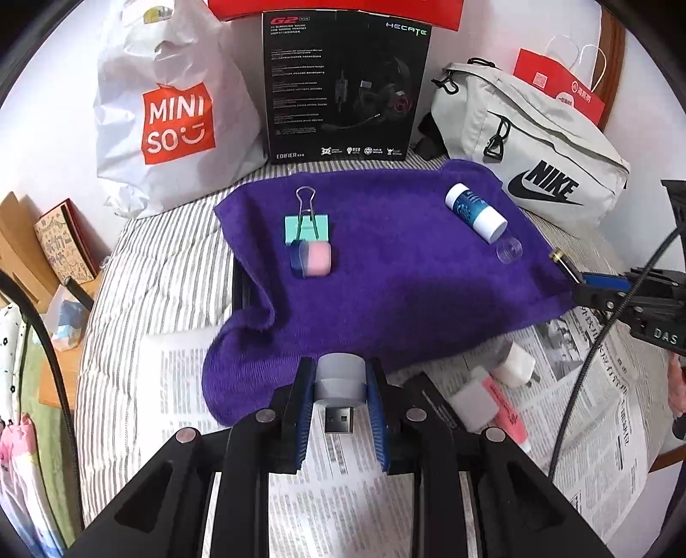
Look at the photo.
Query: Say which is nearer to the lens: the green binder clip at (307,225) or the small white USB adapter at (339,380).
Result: The small white USB adapter.
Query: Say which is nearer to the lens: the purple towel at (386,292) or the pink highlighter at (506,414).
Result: The pink highlighter.
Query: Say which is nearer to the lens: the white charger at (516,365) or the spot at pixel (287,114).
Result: The white charger at (516,365).
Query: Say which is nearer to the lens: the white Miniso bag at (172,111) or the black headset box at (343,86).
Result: The white Miniso bag.
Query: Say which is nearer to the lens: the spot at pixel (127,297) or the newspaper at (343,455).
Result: The newspaper at (343,455).
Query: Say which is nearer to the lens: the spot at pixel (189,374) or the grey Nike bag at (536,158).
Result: The spot at pixel (189,374).
